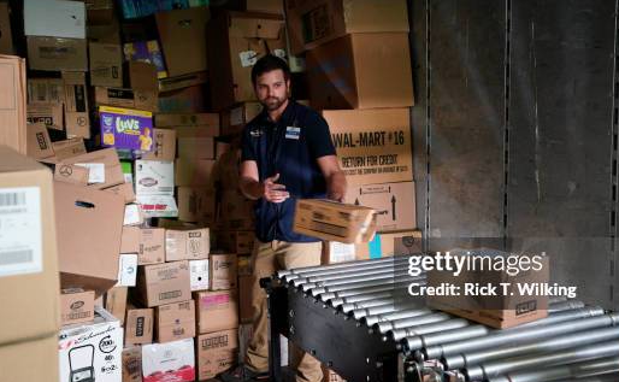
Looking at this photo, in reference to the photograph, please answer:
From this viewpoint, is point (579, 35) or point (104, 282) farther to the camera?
point (104, 282)

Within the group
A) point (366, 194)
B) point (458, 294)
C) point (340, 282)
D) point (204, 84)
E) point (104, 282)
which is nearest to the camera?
point (458, 294)

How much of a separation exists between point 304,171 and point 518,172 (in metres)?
0.91

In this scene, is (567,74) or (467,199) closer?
(567,74)

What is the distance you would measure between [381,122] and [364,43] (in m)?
0.39

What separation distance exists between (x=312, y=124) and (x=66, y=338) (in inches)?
53.1

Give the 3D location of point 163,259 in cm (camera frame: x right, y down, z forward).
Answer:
(-74, 35, 330)

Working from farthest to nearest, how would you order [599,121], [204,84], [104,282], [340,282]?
[204,84] → [104,282] → [599,121] → [340,282]

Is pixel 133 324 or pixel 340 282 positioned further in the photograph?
pixel 133 324

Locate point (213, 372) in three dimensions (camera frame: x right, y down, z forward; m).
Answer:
(-0.50, 0.95, 3.41)

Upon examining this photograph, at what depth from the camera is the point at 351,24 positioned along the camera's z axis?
3.11m

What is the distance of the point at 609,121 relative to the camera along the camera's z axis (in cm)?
214

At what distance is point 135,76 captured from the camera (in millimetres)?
3535

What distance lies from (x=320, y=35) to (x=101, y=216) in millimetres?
1444

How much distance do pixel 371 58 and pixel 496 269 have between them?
1954mm

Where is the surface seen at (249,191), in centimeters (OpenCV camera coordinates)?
(-26, 0, 280)

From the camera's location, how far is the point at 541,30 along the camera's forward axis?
2.40 m

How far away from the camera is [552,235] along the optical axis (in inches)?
94.7

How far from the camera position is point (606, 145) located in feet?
7.08

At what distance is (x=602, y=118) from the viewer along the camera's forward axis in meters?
2.17

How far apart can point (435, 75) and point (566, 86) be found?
868 millimetres

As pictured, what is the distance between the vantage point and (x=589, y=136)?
2.22 m

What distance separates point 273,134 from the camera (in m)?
2.93
